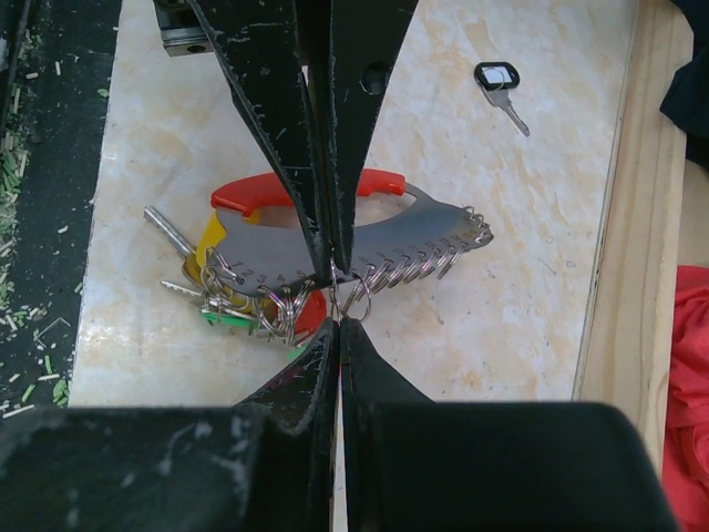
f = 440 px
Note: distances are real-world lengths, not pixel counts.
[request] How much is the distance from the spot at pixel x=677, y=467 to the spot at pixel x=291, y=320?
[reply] 28.4 cm
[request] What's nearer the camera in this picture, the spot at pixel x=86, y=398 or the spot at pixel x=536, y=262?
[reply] the spot at pixel x=86, y=398
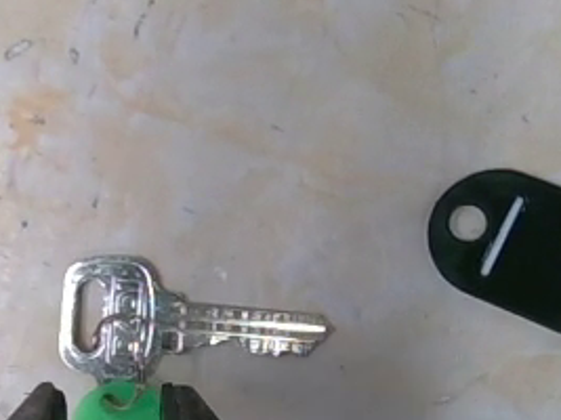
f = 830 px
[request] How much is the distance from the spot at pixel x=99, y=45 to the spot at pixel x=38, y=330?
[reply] 6.0 cm
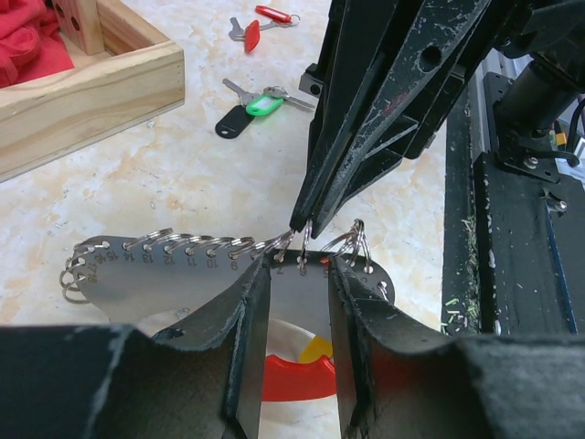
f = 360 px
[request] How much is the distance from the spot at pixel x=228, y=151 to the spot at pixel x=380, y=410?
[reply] 26.6 cm
